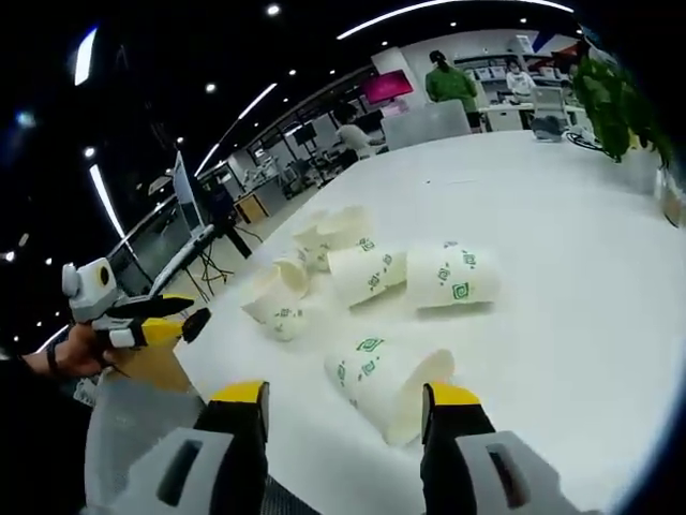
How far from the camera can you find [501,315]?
0.173 metres

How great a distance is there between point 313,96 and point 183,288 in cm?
493.1

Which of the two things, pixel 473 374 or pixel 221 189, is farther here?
pixel 221 189

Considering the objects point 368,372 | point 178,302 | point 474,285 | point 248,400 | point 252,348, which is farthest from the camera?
point 252,348

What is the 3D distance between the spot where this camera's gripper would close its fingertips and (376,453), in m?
0.084

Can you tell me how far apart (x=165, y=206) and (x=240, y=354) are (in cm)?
571.2

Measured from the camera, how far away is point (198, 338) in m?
0.417

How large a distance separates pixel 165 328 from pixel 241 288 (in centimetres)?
32.5

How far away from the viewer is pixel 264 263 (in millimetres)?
547

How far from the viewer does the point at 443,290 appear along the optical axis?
18.6 cm

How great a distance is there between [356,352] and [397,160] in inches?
33.55

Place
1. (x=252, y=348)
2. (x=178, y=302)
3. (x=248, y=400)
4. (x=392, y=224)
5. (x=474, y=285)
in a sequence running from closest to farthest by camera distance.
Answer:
(x=248, y=400)
(x=474, y=285)
(x=178, y=302)
(x=252, y=348)
(x=392, y=224)

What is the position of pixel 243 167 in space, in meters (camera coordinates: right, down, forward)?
(-2.458, -2.659, 4.692)

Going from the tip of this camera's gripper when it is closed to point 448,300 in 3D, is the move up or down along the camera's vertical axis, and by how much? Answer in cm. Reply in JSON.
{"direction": "up", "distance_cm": 3.3}

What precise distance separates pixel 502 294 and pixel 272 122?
228.78 inches

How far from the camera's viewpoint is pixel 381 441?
14.2 centimetres

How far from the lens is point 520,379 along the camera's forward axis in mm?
122

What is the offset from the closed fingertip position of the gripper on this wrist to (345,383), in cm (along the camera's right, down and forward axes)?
(-1.0, 2.2, 2.2)

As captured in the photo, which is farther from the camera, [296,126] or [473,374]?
[296,126]

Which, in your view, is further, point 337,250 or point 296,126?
point 296,126

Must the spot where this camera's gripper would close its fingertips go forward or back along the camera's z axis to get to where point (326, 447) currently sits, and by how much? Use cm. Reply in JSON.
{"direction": "forward", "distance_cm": 2.6}

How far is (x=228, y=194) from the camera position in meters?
4.674

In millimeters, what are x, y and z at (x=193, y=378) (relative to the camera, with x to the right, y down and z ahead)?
(-274, 186, 312)

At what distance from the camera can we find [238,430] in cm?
6.1

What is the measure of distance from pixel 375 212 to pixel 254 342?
1.163 feet

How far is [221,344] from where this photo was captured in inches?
13.90

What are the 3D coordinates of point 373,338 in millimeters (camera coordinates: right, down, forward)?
(22, 47, 164)
